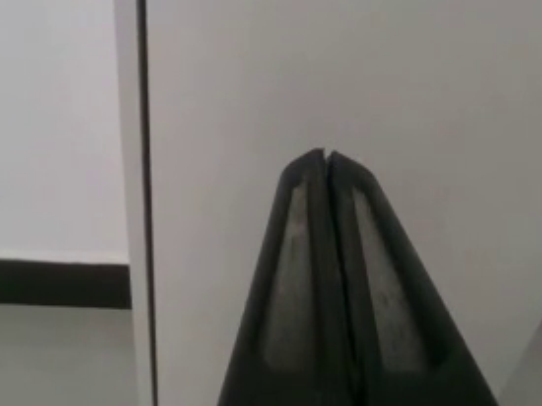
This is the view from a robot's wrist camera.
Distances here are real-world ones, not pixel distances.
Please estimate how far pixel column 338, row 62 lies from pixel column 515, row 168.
9.7 centimeters.
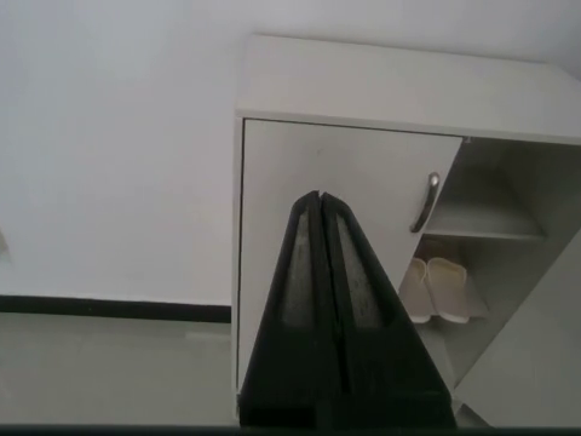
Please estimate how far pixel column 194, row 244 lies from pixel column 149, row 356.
30.1 centimeters.
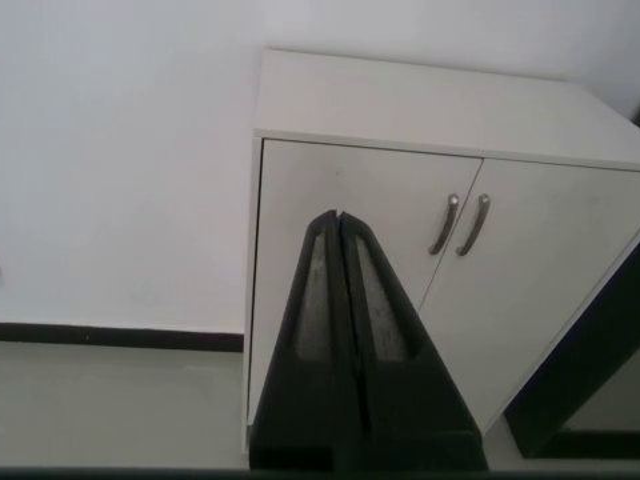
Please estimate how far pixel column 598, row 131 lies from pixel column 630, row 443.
76.5 centimeters.
